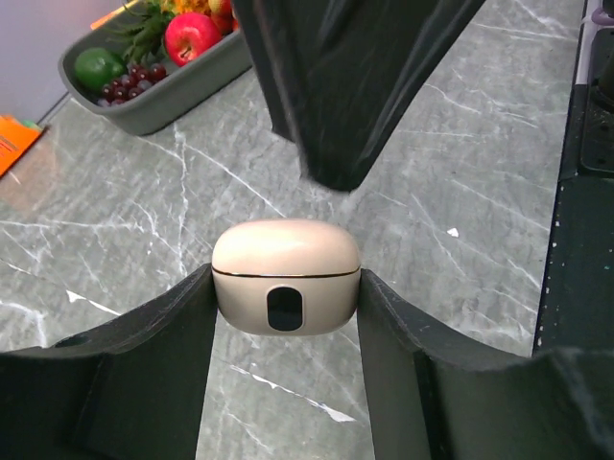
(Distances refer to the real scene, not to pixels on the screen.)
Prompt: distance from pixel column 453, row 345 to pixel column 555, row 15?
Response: 53.1 cm.

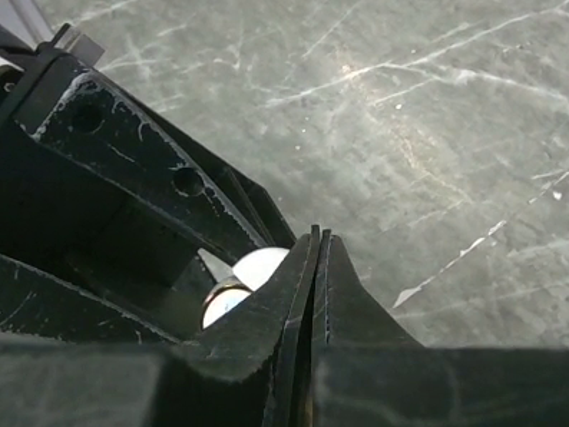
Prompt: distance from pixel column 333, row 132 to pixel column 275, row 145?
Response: 4.9 cm.

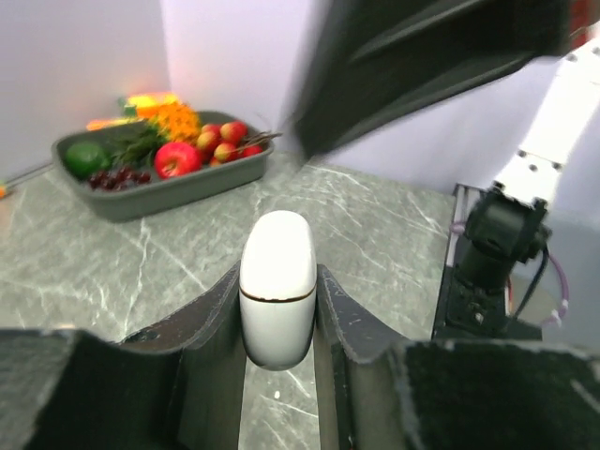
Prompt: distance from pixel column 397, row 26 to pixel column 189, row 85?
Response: 87.7 cm.

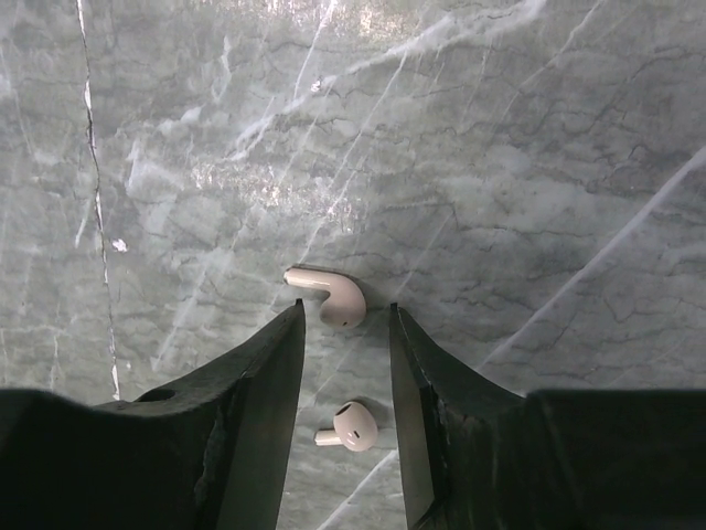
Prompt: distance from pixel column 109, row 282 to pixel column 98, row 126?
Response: 6.5 cm.

